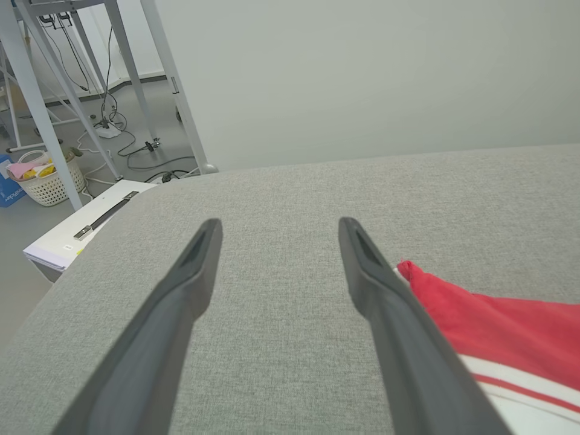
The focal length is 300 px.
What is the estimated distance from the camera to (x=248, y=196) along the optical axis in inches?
14.90

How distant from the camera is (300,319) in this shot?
0.233m

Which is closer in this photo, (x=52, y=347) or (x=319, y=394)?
(x=319, y=394)

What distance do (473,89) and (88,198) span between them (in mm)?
1376

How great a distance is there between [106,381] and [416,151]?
68.5 centimetres

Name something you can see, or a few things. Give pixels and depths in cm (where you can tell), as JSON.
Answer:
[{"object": "white basket", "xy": [51, 181]}, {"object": "garment", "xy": [534, 327], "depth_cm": 20.0}]

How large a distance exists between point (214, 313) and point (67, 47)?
2659 millimetres

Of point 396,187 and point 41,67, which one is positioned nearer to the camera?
point 396,187

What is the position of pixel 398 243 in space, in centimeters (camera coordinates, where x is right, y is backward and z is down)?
(9.9, -27.7, 2.3)

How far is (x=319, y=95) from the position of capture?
584 millimetres

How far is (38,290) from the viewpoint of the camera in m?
0.849

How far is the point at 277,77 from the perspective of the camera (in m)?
0.570

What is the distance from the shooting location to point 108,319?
0.853 feet

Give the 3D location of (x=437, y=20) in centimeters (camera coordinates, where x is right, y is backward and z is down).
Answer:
(24.4, -48.2, -32.5)

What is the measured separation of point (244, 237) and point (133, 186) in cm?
71.8

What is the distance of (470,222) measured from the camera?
0.939 feet

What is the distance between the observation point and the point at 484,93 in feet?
1.801

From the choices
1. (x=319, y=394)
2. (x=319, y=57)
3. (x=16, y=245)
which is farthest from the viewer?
(x=16, y=245)
